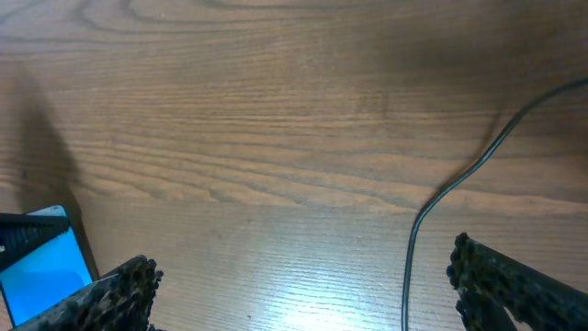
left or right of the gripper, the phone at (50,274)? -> Relative to the gripper, the phone at (50,274) is on the left.
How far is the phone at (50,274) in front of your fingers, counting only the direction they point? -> Only counting the approach direction, the phone at (50,274) is forward of the fingertip plane by 17.6 cm.
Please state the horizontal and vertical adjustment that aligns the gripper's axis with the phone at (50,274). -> The alignment correction needed for the phone at (50,274) in the tool frame is 27.2 cm left and 17.9 cm down.
